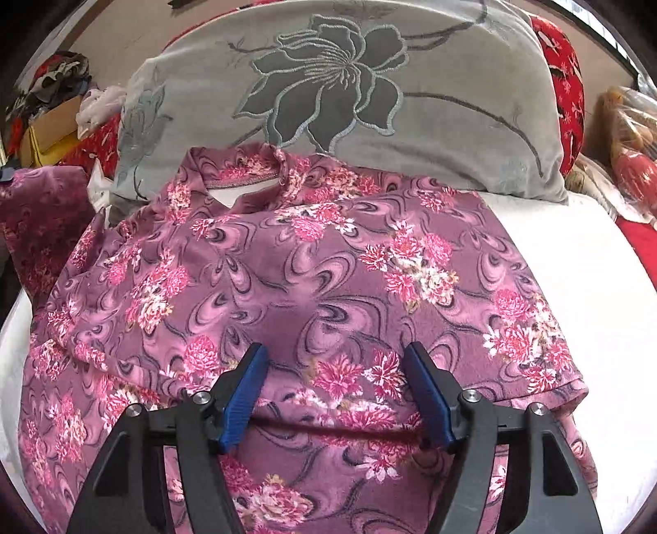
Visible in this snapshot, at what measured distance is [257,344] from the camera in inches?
4.40

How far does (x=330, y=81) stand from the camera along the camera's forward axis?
0.20m

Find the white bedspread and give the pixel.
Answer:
[575,287]

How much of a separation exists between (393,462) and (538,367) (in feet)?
0.32

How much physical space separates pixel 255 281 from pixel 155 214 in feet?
0.57

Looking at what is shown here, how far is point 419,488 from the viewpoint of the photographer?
0.08m

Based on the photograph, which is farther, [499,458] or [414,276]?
[414,276]

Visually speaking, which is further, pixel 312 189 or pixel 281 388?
pixel 312 189

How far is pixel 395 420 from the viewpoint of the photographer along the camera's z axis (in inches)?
3.82

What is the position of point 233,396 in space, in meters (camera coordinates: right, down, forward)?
(-0.035, 0.041, 0.078)

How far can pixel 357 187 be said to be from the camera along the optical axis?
0.704ft

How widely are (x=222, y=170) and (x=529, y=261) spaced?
0.31 metres

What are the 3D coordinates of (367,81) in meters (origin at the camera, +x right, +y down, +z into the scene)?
(0.035, -0.196, 0.192)

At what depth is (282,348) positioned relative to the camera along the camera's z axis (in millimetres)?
123

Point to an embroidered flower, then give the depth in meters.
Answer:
(350,90), 0.198 meters

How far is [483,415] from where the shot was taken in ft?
0.20

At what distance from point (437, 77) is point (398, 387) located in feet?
0.89

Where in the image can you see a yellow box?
(45,140)

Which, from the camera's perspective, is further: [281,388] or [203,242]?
[203,242]

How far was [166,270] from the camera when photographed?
0.16m
